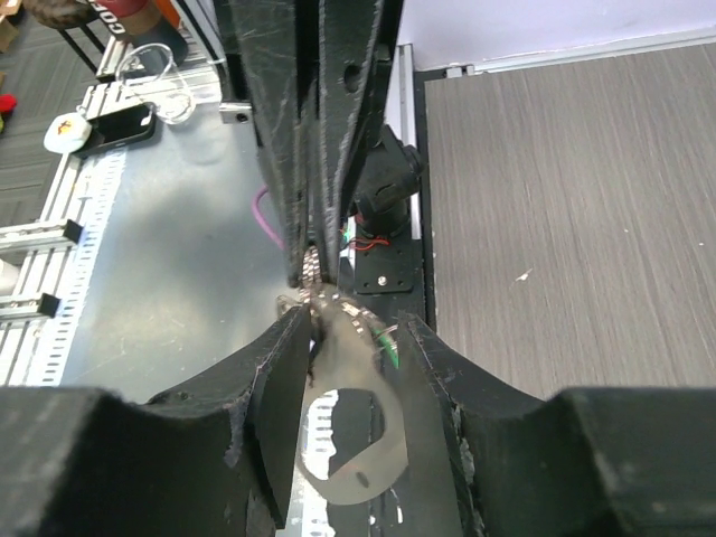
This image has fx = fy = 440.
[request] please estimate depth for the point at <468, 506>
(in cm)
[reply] 6.5 centimetres
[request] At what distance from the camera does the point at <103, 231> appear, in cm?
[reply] 64.2 centimetres
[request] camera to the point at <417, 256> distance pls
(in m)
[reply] 0.519 metres
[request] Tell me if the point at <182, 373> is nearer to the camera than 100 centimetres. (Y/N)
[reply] Y
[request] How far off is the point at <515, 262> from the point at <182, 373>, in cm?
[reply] 41.0 centimetres
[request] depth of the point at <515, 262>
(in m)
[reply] 0.497 metres
